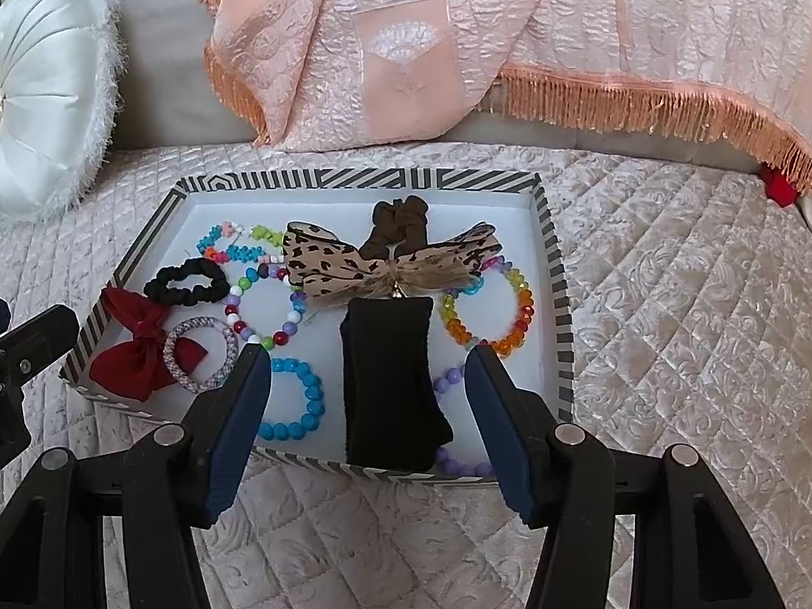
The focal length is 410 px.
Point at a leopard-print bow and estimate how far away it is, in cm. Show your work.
Position in the image: (330, 268)
Endpoints: (286, 263), (479, 264)
Size in pixels = √((479 − 286)² + (264 − 263)²) = 193 px
Real size ≈ 13.0 cm
Depth = focal length × real size ÷ size in pixels = 410 × 13.0 ÷ 193 = 27.6 cm
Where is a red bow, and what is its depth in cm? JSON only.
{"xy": [129, 370], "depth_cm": 23.8}
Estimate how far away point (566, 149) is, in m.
0.384
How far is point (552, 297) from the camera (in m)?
0.242
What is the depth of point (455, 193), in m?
0.330
